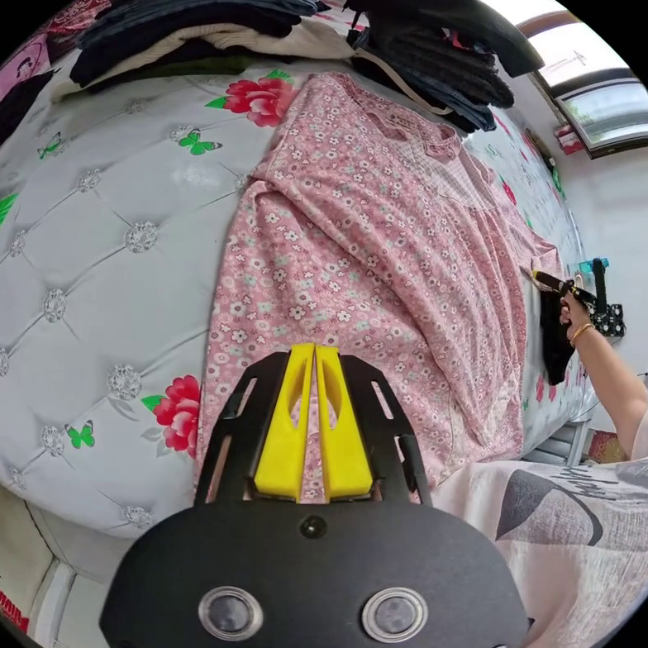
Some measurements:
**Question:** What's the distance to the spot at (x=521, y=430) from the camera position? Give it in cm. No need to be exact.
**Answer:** 34 cm

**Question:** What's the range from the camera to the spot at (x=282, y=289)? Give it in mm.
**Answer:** 195 mm

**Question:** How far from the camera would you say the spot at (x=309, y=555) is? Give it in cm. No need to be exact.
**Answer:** 4 cm

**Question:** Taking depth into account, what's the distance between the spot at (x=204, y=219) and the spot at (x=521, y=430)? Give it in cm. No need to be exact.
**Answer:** 61 cm

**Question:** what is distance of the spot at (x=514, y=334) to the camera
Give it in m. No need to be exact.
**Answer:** 0.35 m

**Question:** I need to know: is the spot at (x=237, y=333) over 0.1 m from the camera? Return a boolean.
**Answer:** True

